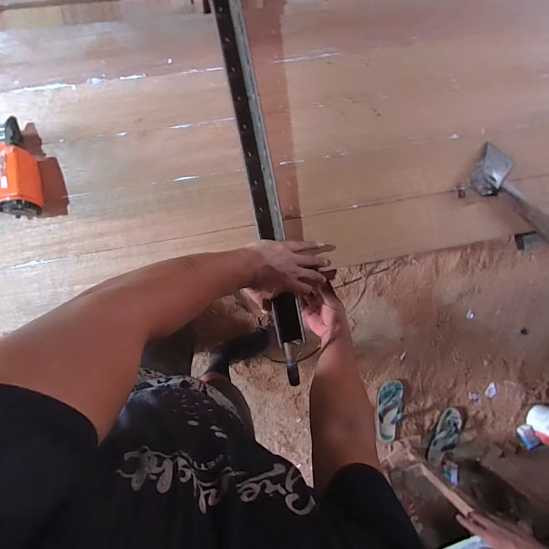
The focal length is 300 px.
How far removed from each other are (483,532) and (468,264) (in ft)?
3.639

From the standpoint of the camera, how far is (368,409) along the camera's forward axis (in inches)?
20.08

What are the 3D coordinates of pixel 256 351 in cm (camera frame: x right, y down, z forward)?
(-8.0, 35.4, 137.9)

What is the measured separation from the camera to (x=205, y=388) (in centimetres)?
57.3

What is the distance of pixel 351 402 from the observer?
517 millimetres

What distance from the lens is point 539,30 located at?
661 millimetres

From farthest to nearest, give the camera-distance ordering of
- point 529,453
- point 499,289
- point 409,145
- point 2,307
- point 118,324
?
point 499,289
point 529,453
point 409,145
point 2,307
point 118,324

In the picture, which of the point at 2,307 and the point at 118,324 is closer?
the point at 118,324

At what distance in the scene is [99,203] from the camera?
0.558 metres

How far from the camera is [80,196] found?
55.3cm

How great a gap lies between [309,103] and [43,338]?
612 mm

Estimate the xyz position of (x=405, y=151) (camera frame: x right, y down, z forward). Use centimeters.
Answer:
(27.2, -25.5, 62.3)

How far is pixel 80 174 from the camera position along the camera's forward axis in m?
0.556

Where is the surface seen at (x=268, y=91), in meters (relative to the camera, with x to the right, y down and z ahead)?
(-0.012, -0.365, 0.601)

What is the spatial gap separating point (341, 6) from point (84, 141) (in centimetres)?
59.2

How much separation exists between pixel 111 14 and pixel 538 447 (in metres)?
1.974

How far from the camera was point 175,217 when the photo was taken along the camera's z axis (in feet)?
1.877

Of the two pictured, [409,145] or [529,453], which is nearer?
[409,145]

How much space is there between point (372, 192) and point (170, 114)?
1.403 ft

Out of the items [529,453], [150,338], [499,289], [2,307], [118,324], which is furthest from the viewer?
[499,289]

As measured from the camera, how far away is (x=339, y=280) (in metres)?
1.430

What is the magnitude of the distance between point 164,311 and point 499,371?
65.79 inches

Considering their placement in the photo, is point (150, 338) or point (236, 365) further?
point (236, 365)
